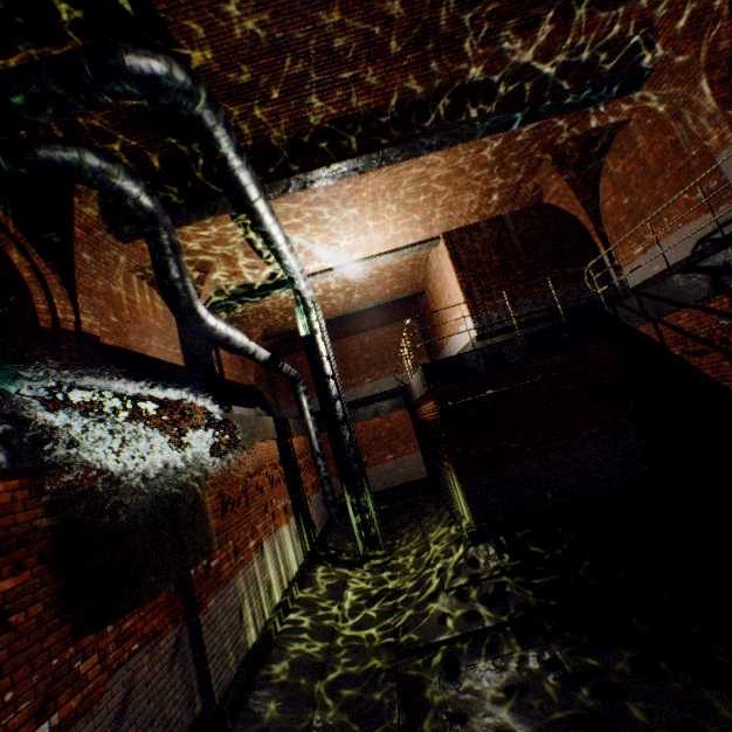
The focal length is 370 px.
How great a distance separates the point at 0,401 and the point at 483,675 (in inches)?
283

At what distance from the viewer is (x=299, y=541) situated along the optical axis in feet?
36.2

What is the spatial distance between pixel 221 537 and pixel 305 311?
7.60m

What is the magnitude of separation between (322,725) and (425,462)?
13.7m

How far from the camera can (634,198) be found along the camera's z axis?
35.0ft

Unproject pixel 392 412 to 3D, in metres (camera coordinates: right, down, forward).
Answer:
(1.37, 2.40, 19.50)

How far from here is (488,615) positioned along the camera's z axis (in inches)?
272

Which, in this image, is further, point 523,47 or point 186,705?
point 523,47

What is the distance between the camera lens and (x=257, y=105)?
6.58 meters

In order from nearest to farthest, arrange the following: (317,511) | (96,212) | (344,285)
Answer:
(96,212), (317,511), (344,285)

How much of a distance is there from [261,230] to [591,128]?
29.0 ft

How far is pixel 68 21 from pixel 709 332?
11214 millimetres

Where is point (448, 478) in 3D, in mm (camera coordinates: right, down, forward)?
(2525, 3453, 11492)

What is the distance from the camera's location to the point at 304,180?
812 centimetres

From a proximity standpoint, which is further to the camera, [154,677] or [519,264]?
[519,264]

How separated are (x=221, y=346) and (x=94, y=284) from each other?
2.89 m

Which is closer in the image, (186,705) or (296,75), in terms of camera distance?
(186,705)

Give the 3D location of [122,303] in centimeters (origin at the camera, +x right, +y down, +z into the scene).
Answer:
(-628, -161, 960)

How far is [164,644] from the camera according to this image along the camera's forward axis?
485cm

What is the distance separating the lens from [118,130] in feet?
20.7

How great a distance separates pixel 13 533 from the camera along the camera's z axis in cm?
322

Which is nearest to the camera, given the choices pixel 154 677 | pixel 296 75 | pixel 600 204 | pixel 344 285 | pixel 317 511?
pixel 154 677

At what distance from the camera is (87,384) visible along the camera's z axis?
7473 millimetres
